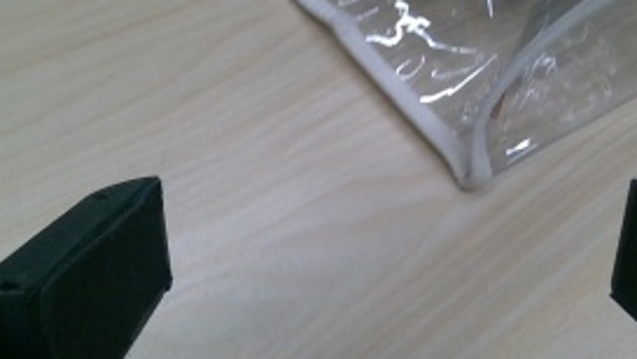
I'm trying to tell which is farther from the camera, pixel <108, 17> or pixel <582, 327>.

pixel <108, 17>

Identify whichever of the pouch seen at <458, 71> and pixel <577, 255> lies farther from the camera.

the pouch seen at <458, 71>

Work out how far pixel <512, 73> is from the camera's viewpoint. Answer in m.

around 0.226 m

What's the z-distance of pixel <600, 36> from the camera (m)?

around 0.249 m

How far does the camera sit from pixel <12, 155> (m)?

around 0.215 m

